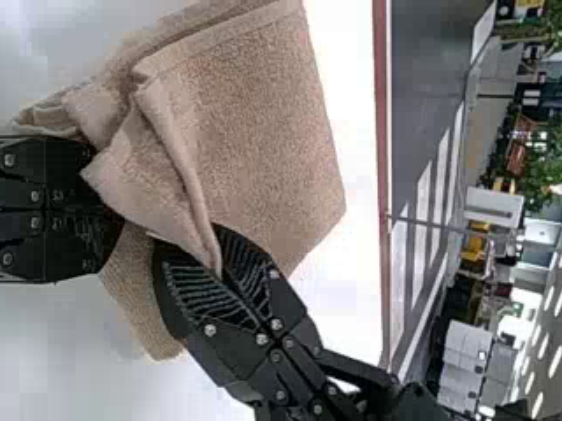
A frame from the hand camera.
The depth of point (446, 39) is 450 cm.
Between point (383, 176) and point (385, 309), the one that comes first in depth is point (383, 176).
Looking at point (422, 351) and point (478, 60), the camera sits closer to point (478, 60).
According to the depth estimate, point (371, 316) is 71 cm from the camera.
